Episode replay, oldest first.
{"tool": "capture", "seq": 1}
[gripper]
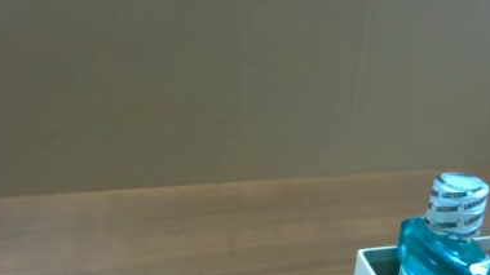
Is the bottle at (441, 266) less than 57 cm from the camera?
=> Yes.
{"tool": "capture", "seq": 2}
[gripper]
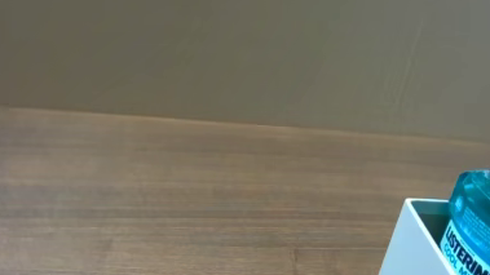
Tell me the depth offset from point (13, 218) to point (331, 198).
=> 8.1 cm.
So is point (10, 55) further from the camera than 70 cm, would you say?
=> No.
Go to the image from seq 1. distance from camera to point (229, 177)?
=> 64.4 cm.
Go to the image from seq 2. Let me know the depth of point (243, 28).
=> 56.2 cm.
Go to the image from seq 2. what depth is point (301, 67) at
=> 59.0 cm.
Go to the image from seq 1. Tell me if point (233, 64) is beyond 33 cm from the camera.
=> Yes.
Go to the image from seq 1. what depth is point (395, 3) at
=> 58.3 cm.
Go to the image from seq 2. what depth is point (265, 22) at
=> 56.1 cm.
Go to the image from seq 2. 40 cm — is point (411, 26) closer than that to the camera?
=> No.
